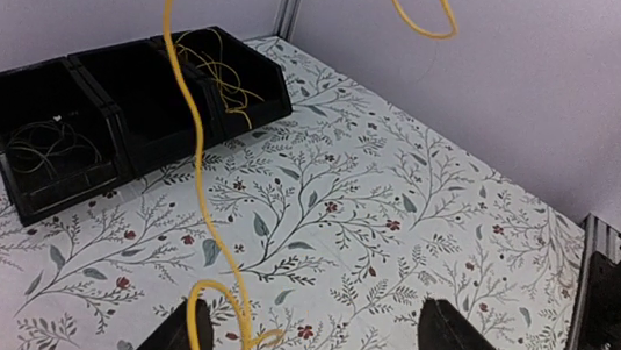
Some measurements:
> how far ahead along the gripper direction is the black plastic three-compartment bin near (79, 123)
31.7 centimetres
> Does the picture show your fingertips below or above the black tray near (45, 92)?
below
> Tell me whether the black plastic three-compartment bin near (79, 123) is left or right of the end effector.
left
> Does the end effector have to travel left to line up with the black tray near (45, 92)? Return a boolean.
true
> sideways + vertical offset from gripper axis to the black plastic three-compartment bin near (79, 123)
28.6 centimetres left, then 10.0 centimetres down
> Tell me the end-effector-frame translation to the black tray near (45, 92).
31.9 centimetres left, then 5.4 centimetres down, then 30.6 centimetres forward
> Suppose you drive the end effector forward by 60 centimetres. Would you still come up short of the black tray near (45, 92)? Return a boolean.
false
